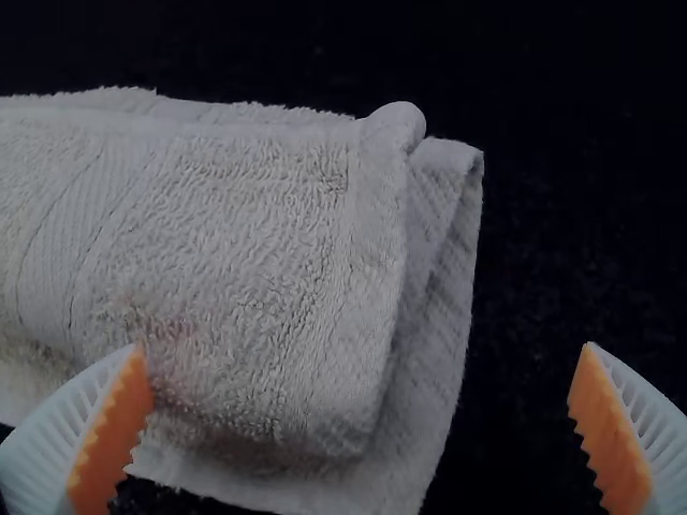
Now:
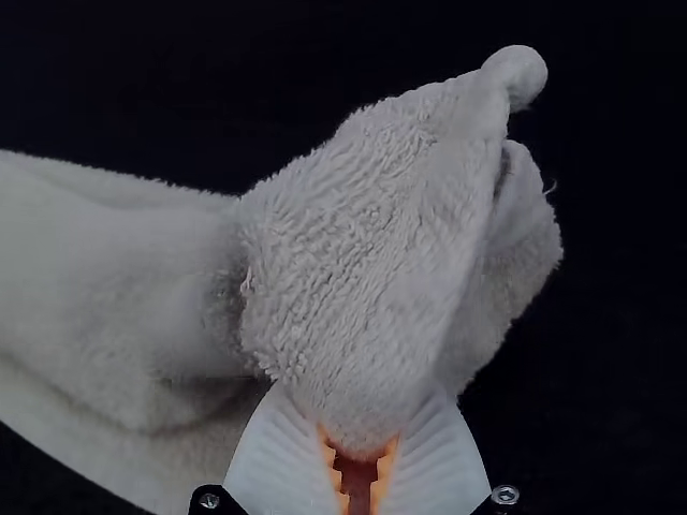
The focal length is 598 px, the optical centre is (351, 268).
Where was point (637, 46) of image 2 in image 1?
out of view
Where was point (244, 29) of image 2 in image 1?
out of view
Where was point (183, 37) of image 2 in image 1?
out of view
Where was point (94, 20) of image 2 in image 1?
out of view
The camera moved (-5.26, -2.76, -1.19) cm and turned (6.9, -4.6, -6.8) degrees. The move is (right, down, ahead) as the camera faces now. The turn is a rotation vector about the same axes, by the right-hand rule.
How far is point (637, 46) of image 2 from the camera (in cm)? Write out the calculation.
Same point in image 1: out of view, so can't triangulate
Depth ≈ 26.3 cm
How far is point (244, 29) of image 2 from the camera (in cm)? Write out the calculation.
Same point in image 1: out of view, so can't triangulate
Depth ≈ 27.8 cm
